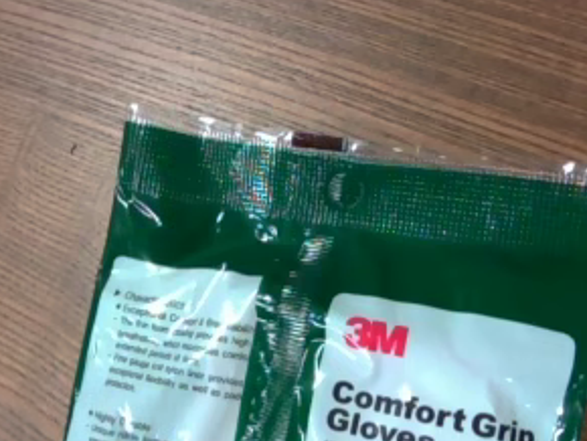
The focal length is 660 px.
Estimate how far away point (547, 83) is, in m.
0.17
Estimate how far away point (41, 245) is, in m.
0.21
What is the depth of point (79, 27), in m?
0.22
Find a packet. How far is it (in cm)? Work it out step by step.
Location: (349, 310)
Edges: (81, 361), (577, 440)
Apparent size = sqrt((577 - 81)**2 + (440 - 361)**2) = 502 px
Physical size ~ 13.4 cm
Depth = focal length * physical size / apparent size = 660 * 13.4 / 502 = 17.6 cm
